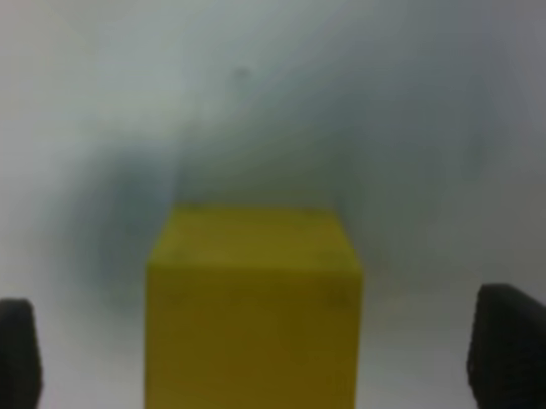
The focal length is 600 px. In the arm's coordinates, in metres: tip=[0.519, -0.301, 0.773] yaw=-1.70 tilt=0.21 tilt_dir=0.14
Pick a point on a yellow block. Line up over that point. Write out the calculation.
Yellow block: at (255, 288)
Going straight down, the gripper lands at: (246, 327)
Error right in the image: about 0.002 m
Error up in the image: about 0.009 m
Image right, in the arm's axes = (cos(yaw), sin(yaw)) = (cos(-1.70), sin(-1.70)) = (-0.129, -0.992)
Image up, in the arm's axes = (-sin(yaw), cos(yaw)) = (0.992, -0.129)
Move = error right * image right + error up * image up = 0.002 * (-0.129, -0.992) + 0.009 * (0.992, -0.129) = (0.009, -0.003) m
New position = tip + move = (0.519, -0.301) + (0.009, -0.003) = (0.528, -0.304) m
Distance to move = sqrt(0.009^2 + (-0.003)^2) = 0.009 m
Lined up before the move (within 0.02 m)? 0.009 < 0.02, so yes
